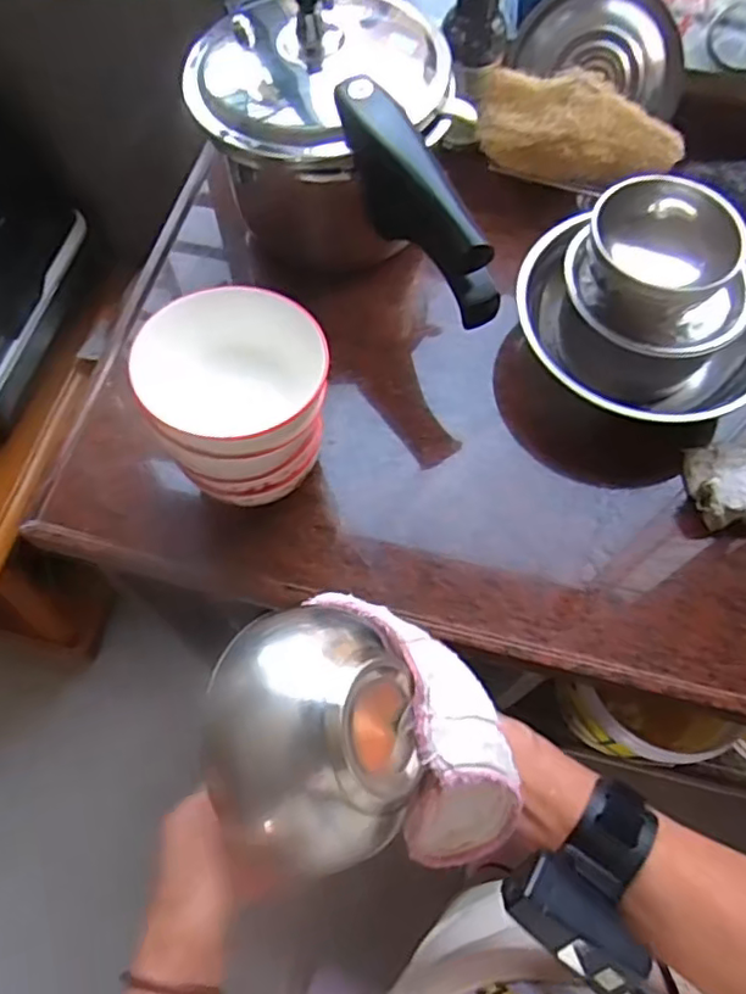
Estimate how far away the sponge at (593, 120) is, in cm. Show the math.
Edges: (476, 133), (683, 137)
True size: about 20.1 cm
Apparent size = sqrt((683 - 476)^2 + (137 - 133)^2) = 207 px
Focal length: about 690 px
Distance = focal length * true size / apparent size = 690 * 20.1 / 207 = 67.0 cm
